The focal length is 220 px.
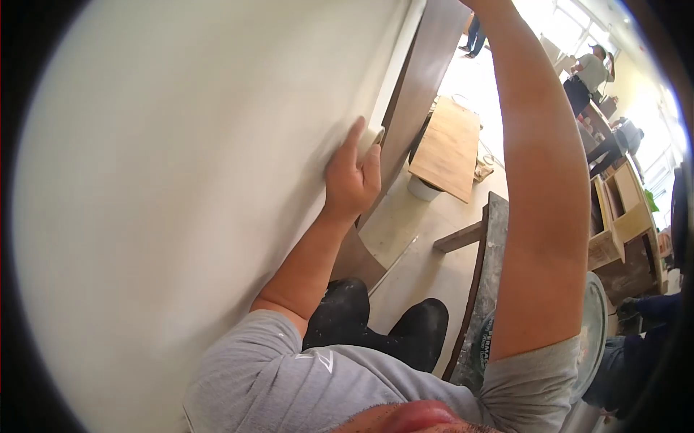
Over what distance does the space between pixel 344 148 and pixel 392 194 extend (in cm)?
90.7

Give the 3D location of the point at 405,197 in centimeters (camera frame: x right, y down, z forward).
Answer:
(28.7, -11.5, 116.0)

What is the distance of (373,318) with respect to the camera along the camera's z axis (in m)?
0.894

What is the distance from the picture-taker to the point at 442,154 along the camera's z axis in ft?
2.566

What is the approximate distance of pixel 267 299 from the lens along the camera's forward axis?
0.338 metres

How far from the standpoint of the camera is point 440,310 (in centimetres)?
63.3

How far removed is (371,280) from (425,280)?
263 millimetres

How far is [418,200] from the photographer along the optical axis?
3.824ft

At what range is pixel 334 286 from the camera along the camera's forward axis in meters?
0.690

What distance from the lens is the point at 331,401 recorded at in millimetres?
170

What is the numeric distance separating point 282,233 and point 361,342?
13.78 inches

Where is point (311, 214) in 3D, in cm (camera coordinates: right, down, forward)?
(-7.3, -0.8, 40.2)

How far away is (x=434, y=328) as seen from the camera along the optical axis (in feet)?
1.870

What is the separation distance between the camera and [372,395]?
7.55 inches

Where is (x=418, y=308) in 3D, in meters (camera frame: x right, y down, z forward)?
(0.212, 0.287, 0.643)

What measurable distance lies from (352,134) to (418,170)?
1.735 feet
